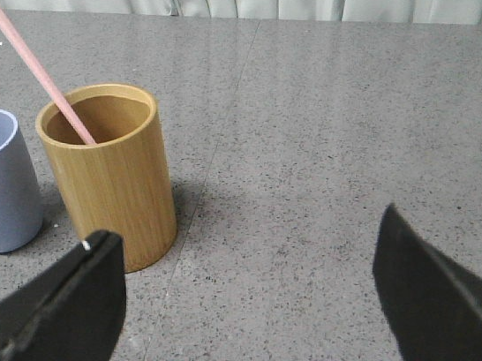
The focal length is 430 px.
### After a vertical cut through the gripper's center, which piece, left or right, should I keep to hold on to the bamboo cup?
Left.

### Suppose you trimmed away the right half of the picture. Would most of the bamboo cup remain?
Yes.

